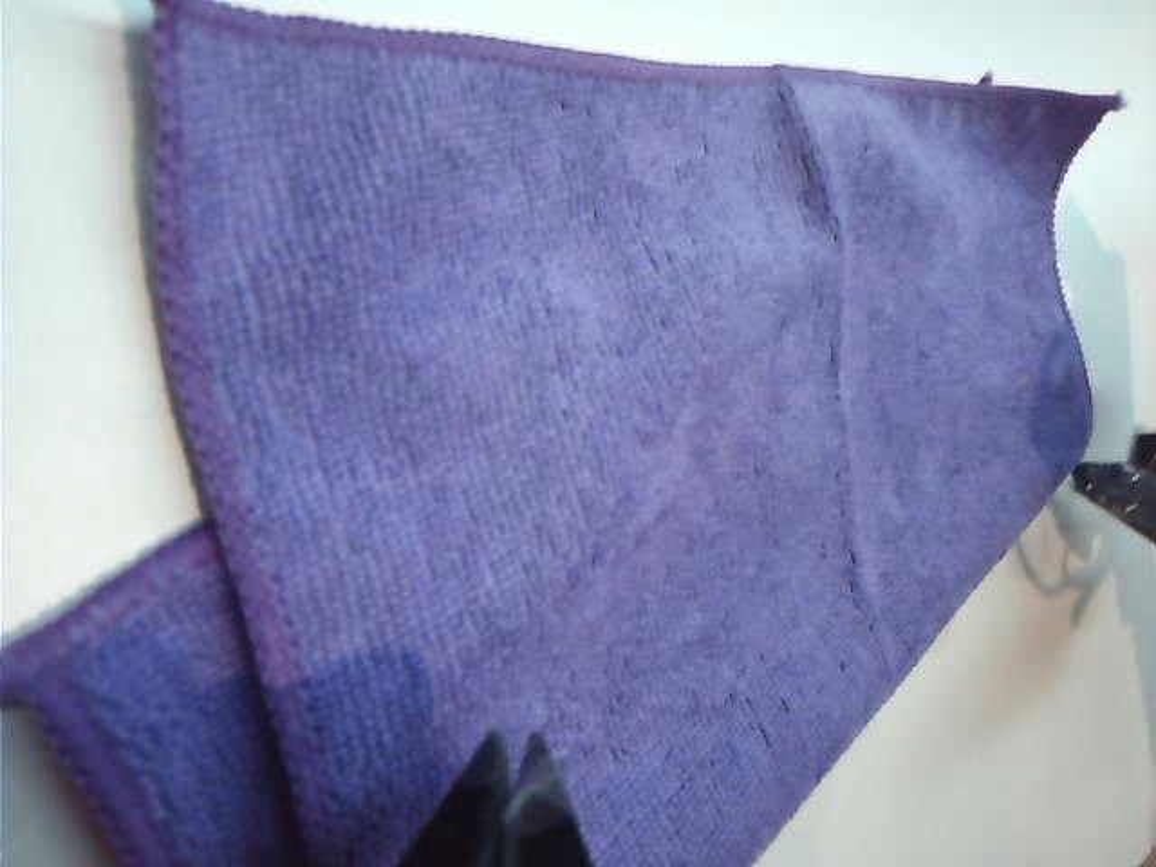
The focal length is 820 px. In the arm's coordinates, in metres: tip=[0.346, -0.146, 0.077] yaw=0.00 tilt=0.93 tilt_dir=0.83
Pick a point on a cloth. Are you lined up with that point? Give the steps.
Cloth: pixel (624, 396)
Where the gripper would land if lowered straight down: (376, 714)
Offset right in the picture ≈ 0.047 m
Offset up in the picture ≈ 0.053 m
Picture right, in the arm's axes = (cos(yaw), sin(yaw)) = (cos(0.00), sin(0.00)) = (1.000, 0.000)
Picture up, in the arm's axes = (-sin(yaw), cos(yaw)) = (0.000, 1.000)
Move = offset right × picture right + offset up × picture up = 0.047 × (1.000, 0.000) + 0.053 × (0.000, 1.000) = (0.047, 0.053) m
Target = tip + move = (0.346, -0.146) + (0.047, 0.053) = (0.393, -0.093) m
Length of the move = √(0.047² + 0.053²) = 0.071 m
Lined up (within 0.02 m)? 0.071 ≥ 0.02, so no
